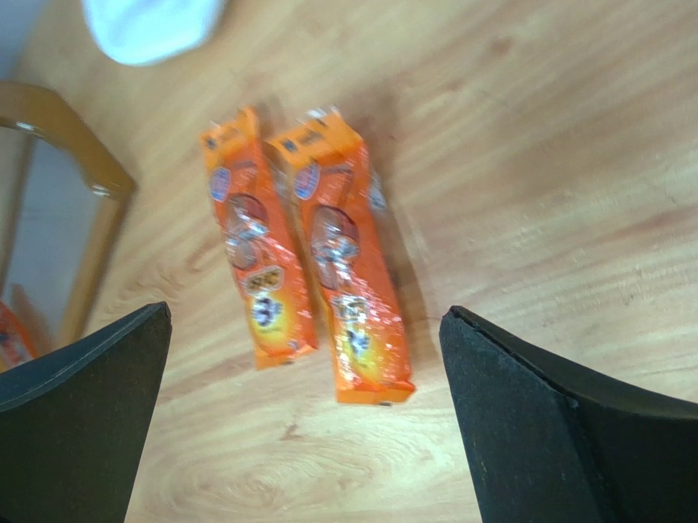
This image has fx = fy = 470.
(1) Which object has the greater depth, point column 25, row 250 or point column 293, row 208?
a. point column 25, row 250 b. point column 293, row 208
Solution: a
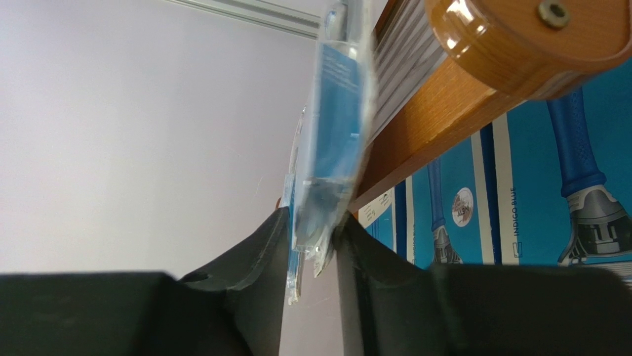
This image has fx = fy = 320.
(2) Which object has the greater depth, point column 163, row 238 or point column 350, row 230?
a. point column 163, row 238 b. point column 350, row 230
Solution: a
